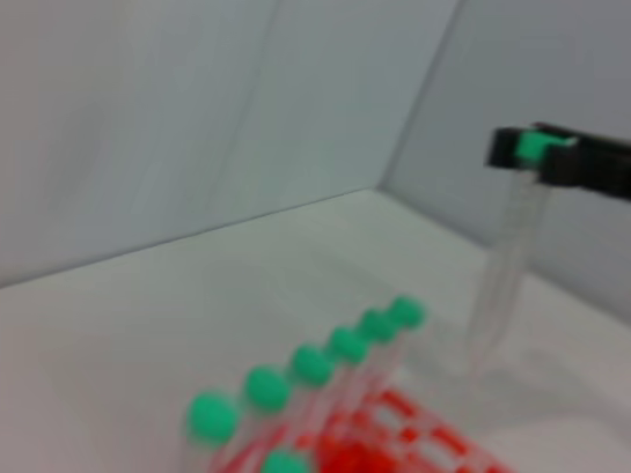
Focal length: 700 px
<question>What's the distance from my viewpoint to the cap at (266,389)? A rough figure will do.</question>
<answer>31 cm</answer>
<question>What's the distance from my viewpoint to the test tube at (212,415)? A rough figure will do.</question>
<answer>28 cm</answer>
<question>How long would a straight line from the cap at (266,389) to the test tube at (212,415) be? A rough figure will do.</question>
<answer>4 cm</answer>
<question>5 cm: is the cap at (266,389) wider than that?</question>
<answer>no</answer>
